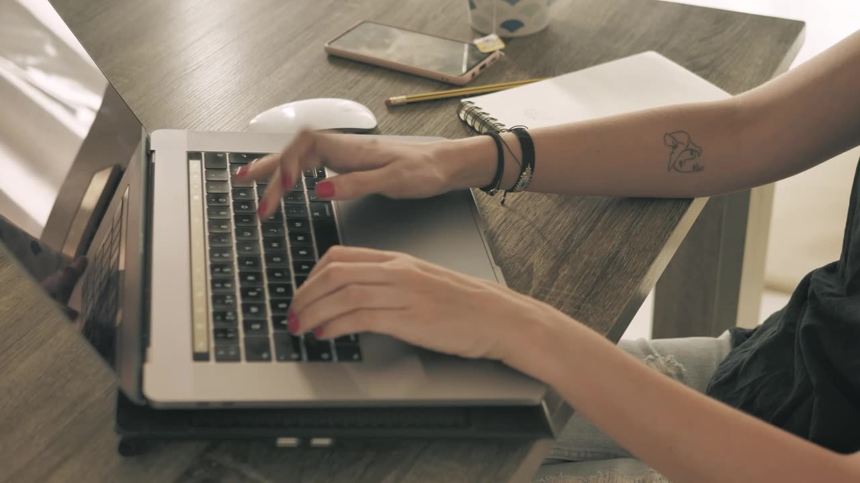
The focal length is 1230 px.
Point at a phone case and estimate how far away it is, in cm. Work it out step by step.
Location: (411, 68)
Endpoints: (325, 45), (497, 60)
Size in the image = √((497 − 325)² + (60 − 45)²) = 173 px
Physical size ≈ 15.0 cm
Distance = focal length × physical size / size in the image = 1230 × 15.0 / 173 = 106.6 cm
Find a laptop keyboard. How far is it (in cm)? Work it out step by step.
Location: (255, 263)
Endpoints: (235, 153), (273, 360)
Size in the image = √((273 − 235)² + (360 − 153)²) = 210 px
Physical size ≈ 14.0 cm
Distance = focal length × physical size / size in the image = 1230 × 14.0 / 210 = 82.0 cm
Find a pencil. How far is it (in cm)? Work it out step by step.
Location: (454, 92)
Endpoints: (385, 102), (542, 80)
Size in the image = √((542 − 385)² + (102 − 80)²) = 159 px
Physical size ≈ 13.3 cm
Distance = focal length × physical size / size in the image = 1230 × 13.3 / 159 = 102.9 cm
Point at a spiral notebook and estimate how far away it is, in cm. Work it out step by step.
Location: (588, 95)
Endpoints: (457, 113), (722, 90)
Size in the image = √((722 − 457)² + (113 − 90)²) = 266 px
Physical size ≈ 22.5 cm
Distance = focal length × physical size / size in the image = 1230 × 22.5 / 266 = 104.0 cm
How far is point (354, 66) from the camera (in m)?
1.08
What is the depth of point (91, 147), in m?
0.85
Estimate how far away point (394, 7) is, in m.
1.18
